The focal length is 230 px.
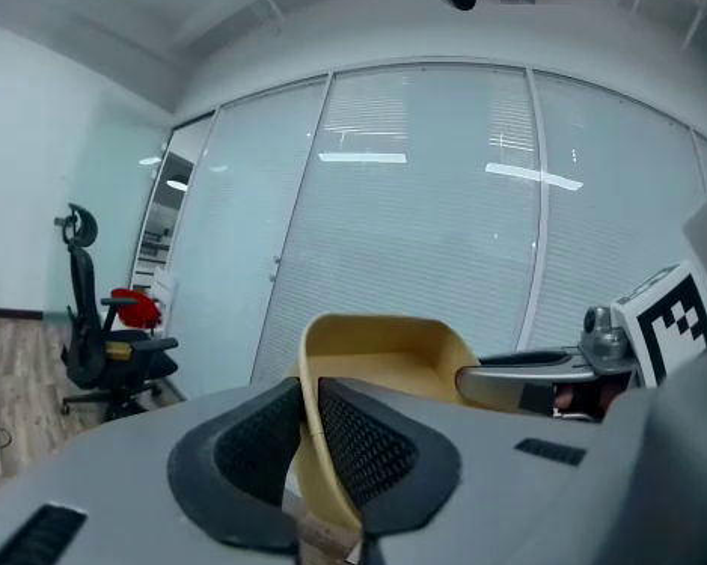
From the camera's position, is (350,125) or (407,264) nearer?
(407,264)

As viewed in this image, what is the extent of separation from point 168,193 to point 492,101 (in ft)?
9.469

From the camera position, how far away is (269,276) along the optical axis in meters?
1.082

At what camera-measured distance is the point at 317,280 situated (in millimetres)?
1007

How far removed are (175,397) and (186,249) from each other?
107.8 cm

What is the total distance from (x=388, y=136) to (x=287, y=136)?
591 mm

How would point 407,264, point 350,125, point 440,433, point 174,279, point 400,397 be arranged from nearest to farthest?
1. point 440,433
2. point 400,397
3. point 407,264
4. point 350,125
5. point 174,279

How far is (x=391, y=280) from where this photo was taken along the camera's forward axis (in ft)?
3.003

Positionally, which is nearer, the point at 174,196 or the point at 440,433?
the point at 440,433

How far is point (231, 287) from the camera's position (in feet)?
3.805

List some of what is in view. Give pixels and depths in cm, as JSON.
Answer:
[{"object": "office chair", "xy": [103, 335], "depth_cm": 60.4}]

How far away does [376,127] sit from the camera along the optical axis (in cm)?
96.4

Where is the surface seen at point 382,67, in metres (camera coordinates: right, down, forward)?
(0.213, -1.157, 0.961)

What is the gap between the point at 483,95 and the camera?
32.13 inches

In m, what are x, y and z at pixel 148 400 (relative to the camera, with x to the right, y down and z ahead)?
(-1.297, 0.820, 1.042)

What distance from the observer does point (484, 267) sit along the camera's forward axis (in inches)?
32.04

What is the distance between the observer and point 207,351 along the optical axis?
3.909ft

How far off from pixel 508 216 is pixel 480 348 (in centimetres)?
49.7
